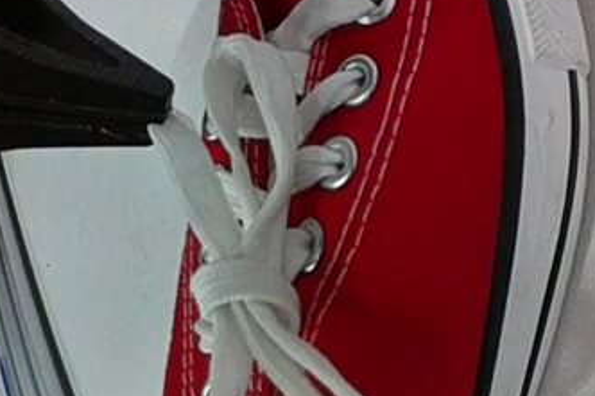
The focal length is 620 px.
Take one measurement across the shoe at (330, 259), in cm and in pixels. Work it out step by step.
Real size ≈ 8.2 cm
Edges: (183, 259), (569, 259)
Apparent size = 569 − 183 = 386 px
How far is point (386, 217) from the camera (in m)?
0.102
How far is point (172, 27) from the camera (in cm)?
25.1
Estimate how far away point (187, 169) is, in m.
0.125
